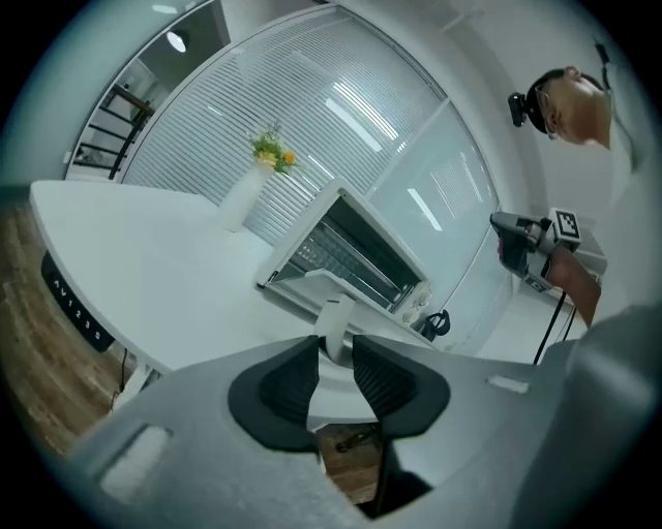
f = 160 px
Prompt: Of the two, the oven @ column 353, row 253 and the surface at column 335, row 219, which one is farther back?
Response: That would be the oven @ column 353, row 253.

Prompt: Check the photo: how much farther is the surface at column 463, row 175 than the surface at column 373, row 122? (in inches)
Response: 8.5 inches farther.

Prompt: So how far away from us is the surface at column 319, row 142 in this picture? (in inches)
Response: Estimated at 22.6 inches.

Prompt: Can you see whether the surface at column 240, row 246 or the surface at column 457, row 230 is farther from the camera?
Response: The surface at column 457, row 230 is the more distant one.

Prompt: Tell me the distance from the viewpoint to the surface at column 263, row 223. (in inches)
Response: Roughly 24.5 inches.

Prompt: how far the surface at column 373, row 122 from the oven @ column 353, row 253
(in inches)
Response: They're about 29.1 inches apart.

